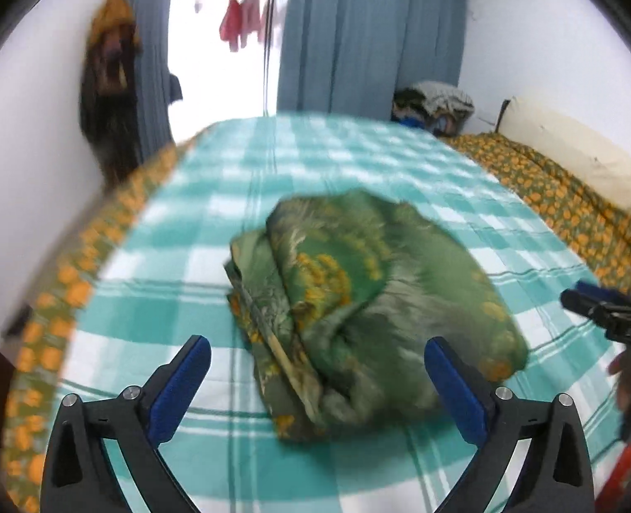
### What's the depth to the spot at (342, 400)?
a) 13.3 cm
b) 29.0 cm
c) 6.1 cm
d) 63.2 cm
a

### What is the Euclidean distance between the spot at (408, 260) and the spot at (342, 400)?
a) 12.2 cm
b) 17.3 cm
c) 24.5 cm
d) 34.7 cm
a

### What is the distance between the spot at (256, 394) and the spot at (151, 124), measured point to point?
a) 124.9 cm
b) 247.2 cm
b

### What distance is the spot at (256, 394) from the camera at?
a) 44.3 cm
b) 96.2 cm
c) 20.4 cm
c

### What's the distance to the spot at (451, 356) from the camera position?
a) 6.0 cm
b) 12.4 cm
c) 8.6 cm
d) 4.2 cm
c

